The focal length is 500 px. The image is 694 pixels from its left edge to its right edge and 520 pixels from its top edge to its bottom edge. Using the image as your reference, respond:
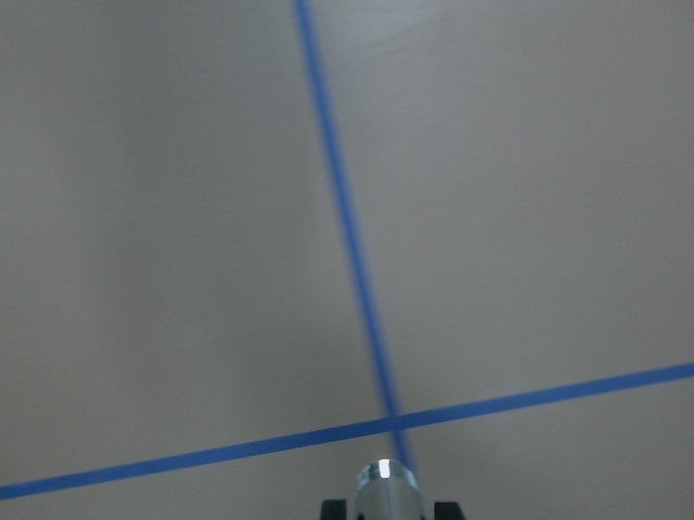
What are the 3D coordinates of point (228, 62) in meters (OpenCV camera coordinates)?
(-0.077, -0.127, 0.324)

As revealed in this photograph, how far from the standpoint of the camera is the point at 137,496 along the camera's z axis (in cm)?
34.4

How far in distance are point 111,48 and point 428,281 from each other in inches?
10.14

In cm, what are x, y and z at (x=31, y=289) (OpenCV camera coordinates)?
(-21.3, 2.1, 33.7)

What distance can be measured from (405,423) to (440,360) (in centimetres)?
4.9

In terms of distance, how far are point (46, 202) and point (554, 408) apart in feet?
1.20

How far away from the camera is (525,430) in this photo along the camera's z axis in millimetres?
335

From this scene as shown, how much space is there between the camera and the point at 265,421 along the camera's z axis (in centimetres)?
33.9

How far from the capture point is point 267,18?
32.2 cm

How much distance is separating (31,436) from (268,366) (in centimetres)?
17.1

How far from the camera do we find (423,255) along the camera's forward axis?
1.080ft

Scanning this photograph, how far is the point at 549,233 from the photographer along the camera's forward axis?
327 millimetres

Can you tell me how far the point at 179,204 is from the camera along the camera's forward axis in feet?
1.08

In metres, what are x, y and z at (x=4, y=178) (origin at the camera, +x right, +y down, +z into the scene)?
(-0.228, -0.053, 0.333)

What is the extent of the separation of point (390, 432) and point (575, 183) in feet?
0.67

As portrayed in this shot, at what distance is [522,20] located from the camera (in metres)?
0.32

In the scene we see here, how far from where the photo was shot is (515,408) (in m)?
0.33

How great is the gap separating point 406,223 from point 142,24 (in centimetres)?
21.5
